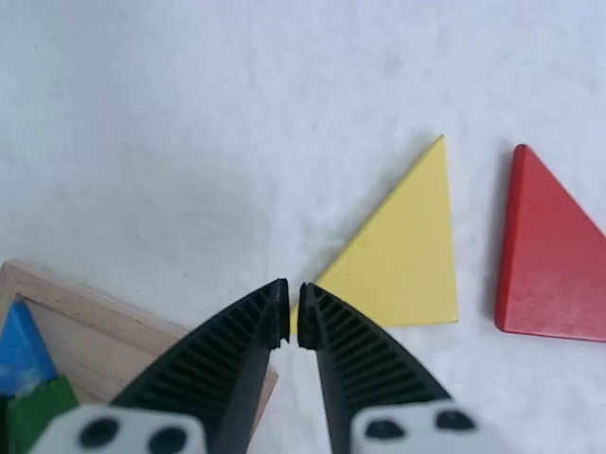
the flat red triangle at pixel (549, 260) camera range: 15.5 cm
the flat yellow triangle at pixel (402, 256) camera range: 16.4 cm
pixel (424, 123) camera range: 16.4 cm
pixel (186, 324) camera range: 18.6 cm
